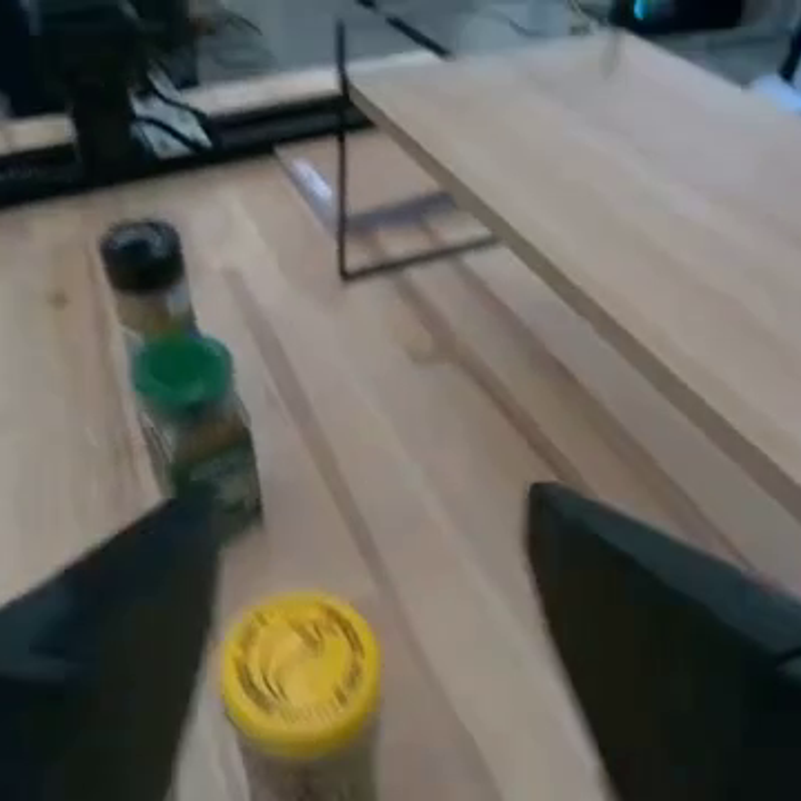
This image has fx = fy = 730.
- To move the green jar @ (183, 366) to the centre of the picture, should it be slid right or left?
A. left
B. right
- B
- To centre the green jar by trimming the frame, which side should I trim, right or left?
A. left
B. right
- B
